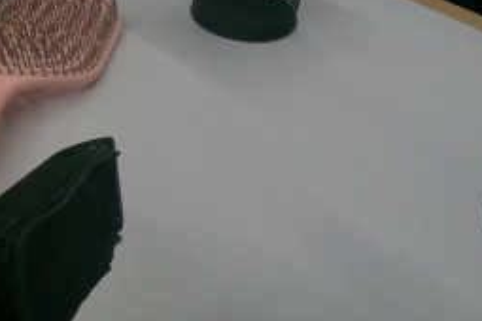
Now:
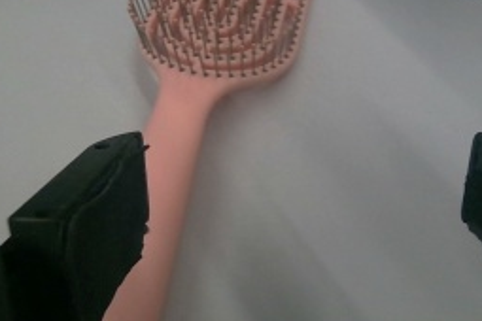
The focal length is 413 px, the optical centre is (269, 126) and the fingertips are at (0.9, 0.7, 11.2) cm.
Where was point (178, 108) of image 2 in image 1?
out of view
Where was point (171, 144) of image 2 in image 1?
out of view
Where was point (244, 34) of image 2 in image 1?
[55, 56]
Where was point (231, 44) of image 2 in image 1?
[39, 60]
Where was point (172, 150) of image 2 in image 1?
out of view
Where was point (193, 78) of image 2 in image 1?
out of view
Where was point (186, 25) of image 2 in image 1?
[1, 54]
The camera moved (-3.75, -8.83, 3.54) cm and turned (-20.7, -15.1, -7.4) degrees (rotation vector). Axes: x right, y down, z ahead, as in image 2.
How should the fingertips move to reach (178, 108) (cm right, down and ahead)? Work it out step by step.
In image 1: out of view, so can't triangulate
Depth by eye ≈ 15.0 cm
Right of the camera = (x - centre x) · depth / focal length = (178 - 269) · 15.0 / 413 = -3.3 cm
Down from the camera = (y - centre y) · depth / focal length = (108 - 126) · 15.0 / 413 = -0.7 cm
From the fingertips = (right, down, depth) - fingertips = (-3.3, -0.7, 15.0) - (0.9, 0.7, 11.2) = (-4.2, -1.4, 3.8) cm
Would closing now pinch that exact spot? no
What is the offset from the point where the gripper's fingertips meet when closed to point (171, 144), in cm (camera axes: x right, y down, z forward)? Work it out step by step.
In image 1: out of view, so can't triangulate
Depth by eye ≈ 14.4 cm
Right of the camera = (x - centre x) · depth / focal length = (171 - 269) · 14.4 / 413 = -3.4 cm
Down from the camera = (y - centre y) · depth / focal length = (144 - 126) · 14.4 / 413 = 0.6 cm
From the fingertips = (right, down, depth) - fingertips = (-3.4, 0.6, 14.4) - (0.9, 0.7, 11.2) = (-4.3, -0.1, 3.2) cm
Would closing now pinch that exact spot? no
